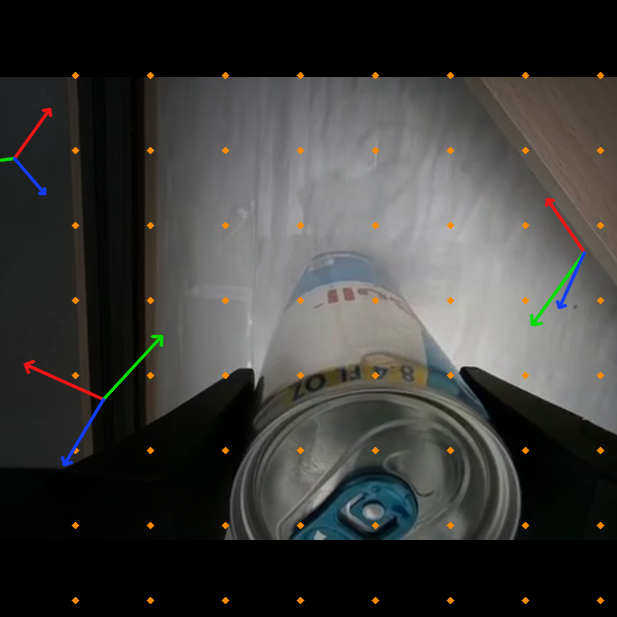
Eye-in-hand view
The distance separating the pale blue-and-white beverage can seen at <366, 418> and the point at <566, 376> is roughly 17.4 cm.
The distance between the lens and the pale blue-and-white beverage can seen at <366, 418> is 7.0 cm.
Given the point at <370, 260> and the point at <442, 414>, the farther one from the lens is the point at <370, 260>.
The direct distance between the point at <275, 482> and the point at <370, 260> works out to 13.6 cm.
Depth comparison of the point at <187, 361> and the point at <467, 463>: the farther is the point at <187, 361>.
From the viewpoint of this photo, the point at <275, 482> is 7.4 cm away.
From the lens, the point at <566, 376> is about 20.0 cm away.
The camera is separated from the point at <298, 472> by 7.3 cm.
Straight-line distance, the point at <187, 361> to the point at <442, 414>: 17.1 cm.
